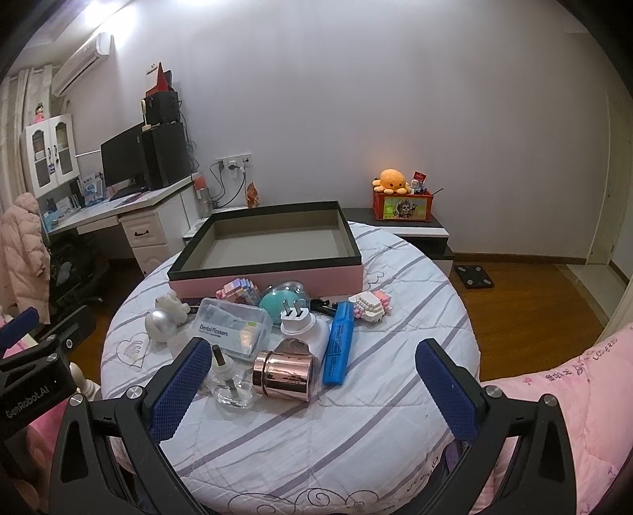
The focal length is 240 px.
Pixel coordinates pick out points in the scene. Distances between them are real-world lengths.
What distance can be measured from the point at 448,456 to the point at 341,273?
253 millimetres

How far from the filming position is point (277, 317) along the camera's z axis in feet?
0.947

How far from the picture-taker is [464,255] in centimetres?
159.3

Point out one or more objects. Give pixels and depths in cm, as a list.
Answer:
- round cloth-covered table (316, 435): 17.9 cm
- silver egg (160, 324): 26.3 cm
- white adapter (297, 323): 23.8 cm
- dental flosser case (234, 326): 25.2 cm
- blue highlighter (340, 344): 24.7 cm
- rose-gold cup (286, 376): 19.9 cm

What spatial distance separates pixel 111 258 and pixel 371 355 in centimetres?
274.9

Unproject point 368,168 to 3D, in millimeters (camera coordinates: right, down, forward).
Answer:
(345, -623, 1349)

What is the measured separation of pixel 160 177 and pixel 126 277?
3.990 feet

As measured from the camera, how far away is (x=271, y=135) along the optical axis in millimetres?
1273

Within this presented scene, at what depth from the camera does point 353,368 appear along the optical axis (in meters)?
0.237

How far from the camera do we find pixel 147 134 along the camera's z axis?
0.957m

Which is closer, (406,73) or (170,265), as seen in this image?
(170,265)

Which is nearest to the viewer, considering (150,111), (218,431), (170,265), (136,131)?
(218,431)

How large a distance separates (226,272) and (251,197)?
1.102m

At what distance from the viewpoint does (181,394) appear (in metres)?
0.074

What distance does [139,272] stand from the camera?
1.807 metres

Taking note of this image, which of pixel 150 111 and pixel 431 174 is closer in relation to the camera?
pixel 150 111

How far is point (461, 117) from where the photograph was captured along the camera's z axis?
107.2cm

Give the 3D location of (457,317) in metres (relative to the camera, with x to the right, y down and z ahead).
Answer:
(0.194, 0.060, 0.278)
